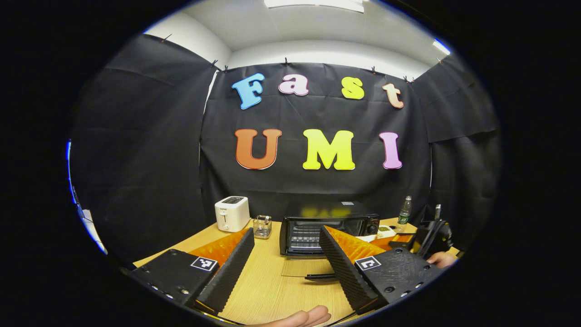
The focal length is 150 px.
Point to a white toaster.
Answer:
(232, 213)

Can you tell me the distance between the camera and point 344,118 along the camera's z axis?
88.4 centimetres

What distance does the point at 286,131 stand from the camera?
910 millimetres

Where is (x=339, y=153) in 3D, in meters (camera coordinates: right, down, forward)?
(0.327, -0.096, 0.884)

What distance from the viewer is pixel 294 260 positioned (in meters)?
0.412

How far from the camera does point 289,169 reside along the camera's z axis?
893 mm

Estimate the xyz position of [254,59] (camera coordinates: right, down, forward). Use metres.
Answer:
(-0.313, -1.111, 0.948)

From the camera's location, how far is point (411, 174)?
751mm

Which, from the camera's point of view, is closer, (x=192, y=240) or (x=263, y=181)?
(x=192, y=240)

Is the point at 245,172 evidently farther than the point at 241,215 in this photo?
Yes

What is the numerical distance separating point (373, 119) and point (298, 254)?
3.232 feet

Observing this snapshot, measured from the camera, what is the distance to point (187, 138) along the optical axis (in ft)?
2.463

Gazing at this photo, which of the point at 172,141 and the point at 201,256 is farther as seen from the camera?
the point at 172,141

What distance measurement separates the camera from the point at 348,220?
16.15 inches

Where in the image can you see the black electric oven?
[306, 231]

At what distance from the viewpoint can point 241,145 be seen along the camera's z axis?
0.906 m

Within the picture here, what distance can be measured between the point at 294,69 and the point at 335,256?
1.282 metres

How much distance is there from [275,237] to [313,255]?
0.222 metres

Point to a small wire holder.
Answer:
(263, 226)

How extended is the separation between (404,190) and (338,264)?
104.6 cm
